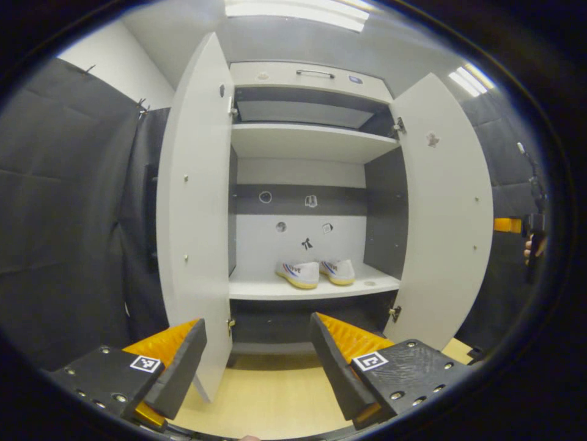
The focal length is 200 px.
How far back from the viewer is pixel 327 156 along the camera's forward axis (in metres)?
0.690

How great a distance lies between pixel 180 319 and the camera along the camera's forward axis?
16.2cm

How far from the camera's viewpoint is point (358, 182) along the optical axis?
0.766 m

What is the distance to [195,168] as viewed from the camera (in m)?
0.222

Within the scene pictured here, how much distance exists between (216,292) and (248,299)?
0.483ft

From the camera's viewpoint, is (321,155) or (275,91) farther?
(321,155)

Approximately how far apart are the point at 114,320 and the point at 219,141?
1143 mm

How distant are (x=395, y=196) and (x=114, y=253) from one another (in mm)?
1283

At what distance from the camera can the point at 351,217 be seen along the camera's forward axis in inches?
30.24

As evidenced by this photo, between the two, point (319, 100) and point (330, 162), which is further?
point (330, 162)

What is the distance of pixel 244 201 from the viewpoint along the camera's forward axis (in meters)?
0.705

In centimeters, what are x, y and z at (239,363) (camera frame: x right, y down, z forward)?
(-15.5, 57.4, 49.4)

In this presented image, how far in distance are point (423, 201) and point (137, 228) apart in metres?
1.212

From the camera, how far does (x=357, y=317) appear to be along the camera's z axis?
71.6 cm

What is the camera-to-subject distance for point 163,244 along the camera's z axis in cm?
15.6

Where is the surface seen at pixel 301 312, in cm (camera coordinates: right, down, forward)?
(5.2, 47.2, 80.1)

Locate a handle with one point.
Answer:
(315, 73)
